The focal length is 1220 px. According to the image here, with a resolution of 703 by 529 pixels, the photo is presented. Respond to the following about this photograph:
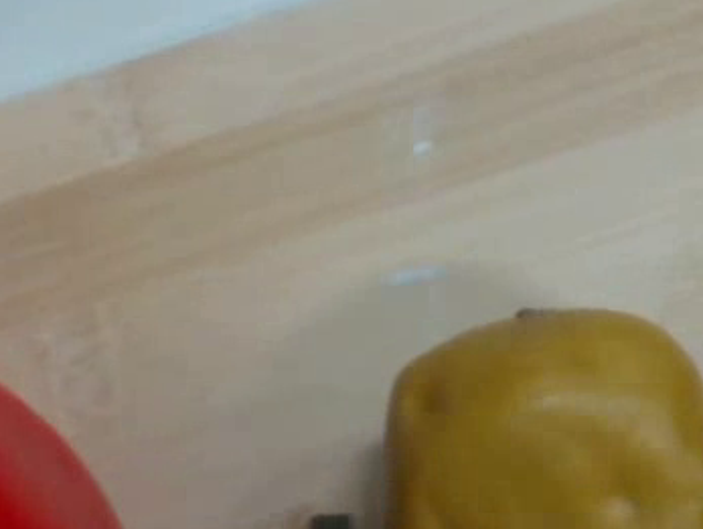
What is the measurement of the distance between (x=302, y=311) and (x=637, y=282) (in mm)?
62

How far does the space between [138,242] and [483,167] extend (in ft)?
0.22

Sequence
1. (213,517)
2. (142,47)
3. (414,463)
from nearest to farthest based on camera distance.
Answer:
(414,463) → (213,517) → (142,47)

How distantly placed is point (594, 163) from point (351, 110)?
1.86 inches

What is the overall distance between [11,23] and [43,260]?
0.05m

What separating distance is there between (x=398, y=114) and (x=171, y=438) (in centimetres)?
7.5

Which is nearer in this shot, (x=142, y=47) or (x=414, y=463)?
(x=414, y=463)

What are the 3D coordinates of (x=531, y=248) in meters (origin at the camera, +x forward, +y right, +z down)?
(0.228, 0.033, -0.003)

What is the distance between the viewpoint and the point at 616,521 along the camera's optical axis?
0.510 feet

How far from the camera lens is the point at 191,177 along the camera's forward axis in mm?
235

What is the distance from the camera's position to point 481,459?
160mm

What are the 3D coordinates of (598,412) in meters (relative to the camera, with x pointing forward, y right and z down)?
(0.160, 0.032, 0.019)

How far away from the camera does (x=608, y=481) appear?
157 millimetres

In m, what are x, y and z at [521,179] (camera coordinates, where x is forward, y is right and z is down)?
(0.232, 0.032, -0.016)

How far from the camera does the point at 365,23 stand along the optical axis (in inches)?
9.55

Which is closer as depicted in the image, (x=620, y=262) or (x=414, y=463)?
(x=414, y=463)

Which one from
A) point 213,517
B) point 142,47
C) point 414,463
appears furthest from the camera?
point 142,47

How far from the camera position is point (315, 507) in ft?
0.71

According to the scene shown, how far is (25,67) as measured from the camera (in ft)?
0.82

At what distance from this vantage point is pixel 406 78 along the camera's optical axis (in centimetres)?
23.9

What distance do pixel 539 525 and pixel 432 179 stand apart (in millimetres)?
92

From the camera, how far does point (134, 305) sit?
0.749 feet
